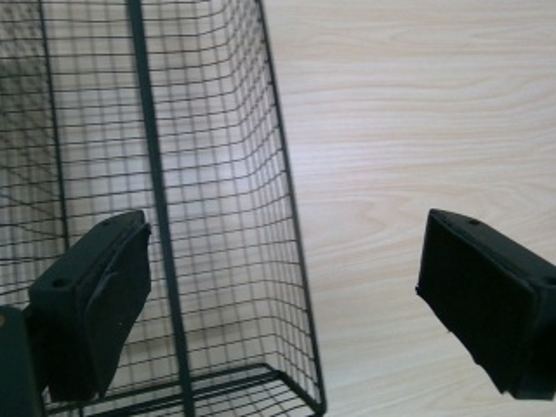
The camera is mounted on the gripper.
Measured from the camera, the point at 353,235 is 34 centimetres away.
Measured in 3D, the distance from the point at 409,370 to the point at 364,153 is 20 centimetres.
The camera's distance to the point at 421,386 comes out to 35 centimetres.
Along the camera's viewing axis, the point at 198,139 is 31 centimetres out.
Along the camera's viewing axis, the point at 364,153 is 35 centimetres out.
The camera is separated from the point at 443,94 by 39 centimetres.
